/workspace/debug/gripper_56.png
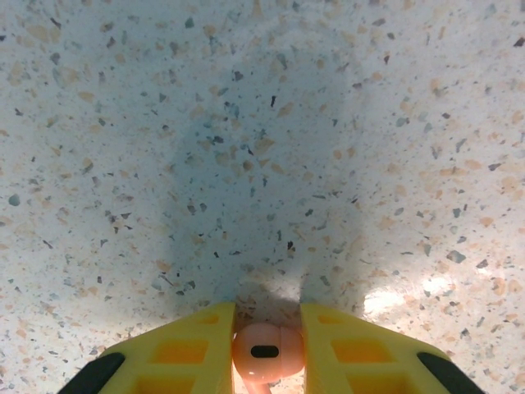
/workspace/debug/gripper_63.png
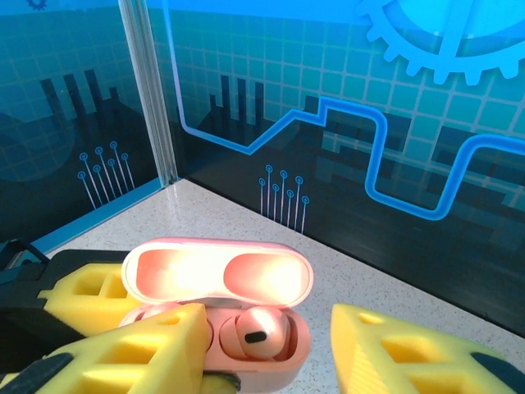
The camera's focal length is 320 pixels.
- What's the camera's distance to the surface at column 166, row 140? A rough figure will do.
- Around 0.84 metres
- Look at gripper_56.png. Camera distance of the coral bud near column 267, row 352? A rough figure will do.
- Around 0.08 metres
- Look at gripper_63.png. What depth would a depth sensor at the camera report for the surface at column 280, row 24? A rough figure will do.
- Around 0.51 metres
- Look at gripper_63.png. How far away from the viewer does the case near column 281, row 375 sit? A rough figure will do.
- Around 0.10 metres
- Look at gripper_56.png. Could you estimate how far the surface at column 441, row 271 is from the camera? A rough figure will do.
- Around 0.09 metres
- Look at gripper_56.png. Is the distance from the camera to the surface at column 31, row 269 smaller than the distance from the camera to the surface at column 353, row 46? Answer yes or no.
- No
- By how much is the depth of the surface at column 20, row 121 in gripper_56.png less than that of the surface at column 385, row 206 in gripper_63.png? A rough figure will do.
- 0.46 metres
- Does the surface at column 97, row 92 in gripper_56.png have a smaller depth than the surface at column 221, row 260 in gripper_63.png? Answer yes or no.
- Yes
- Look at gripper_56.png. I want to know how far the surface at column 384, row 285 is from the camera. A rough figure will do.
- Around 0.09 metres
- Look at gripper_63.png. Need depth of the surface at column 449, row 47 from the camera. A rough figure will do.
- Around 0.39 metres
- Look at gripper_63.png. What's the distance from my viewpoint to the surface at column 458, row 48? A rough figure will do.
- Around 0.38 metres
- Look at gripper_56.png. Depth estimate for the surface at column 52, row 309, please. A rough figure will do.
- Around 0.10 metres
